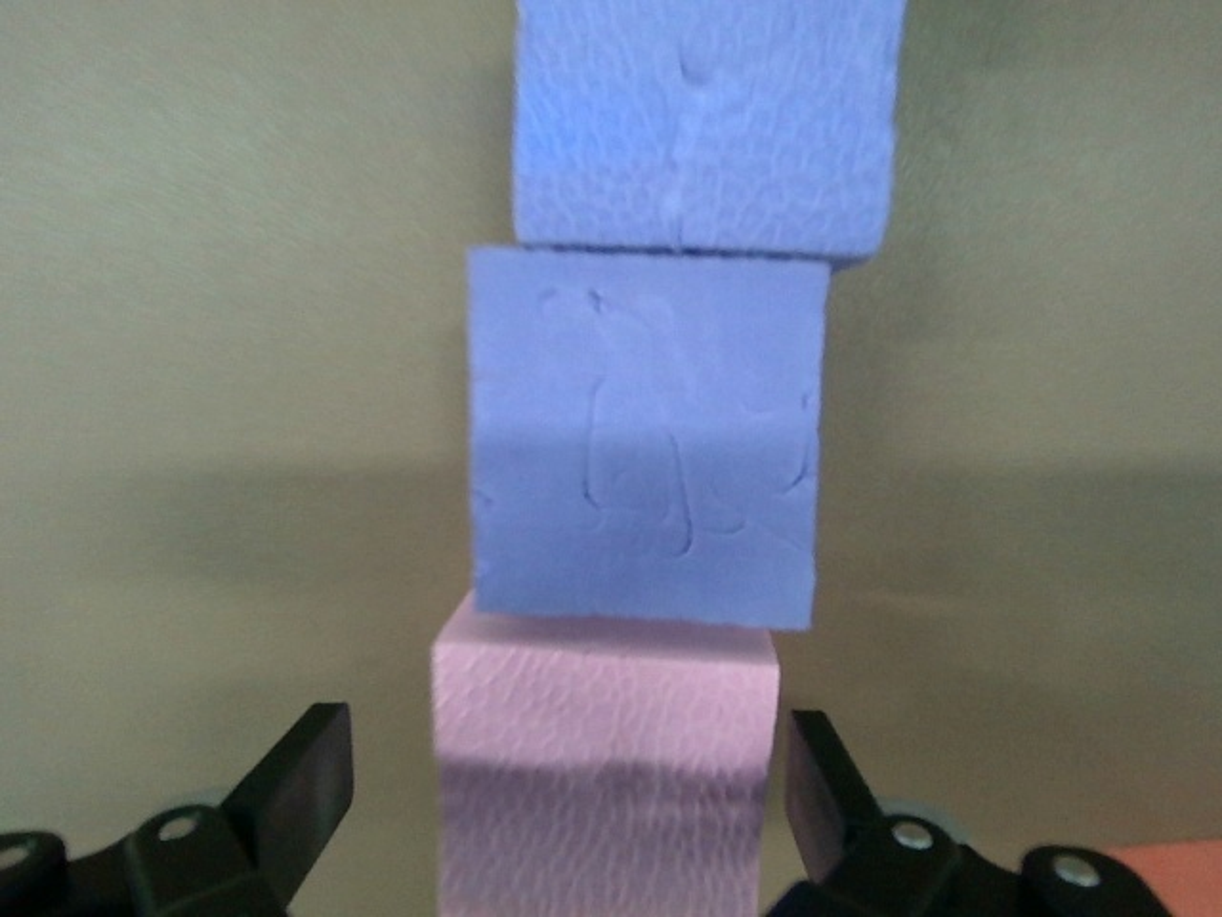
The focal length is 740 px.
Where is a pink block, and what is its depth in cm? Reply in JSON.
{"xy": [604, 772], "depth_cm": 13.7}
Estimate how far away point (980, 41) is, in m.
0.161
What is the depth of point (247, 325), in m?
0.181
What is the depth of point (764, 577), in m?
0.127
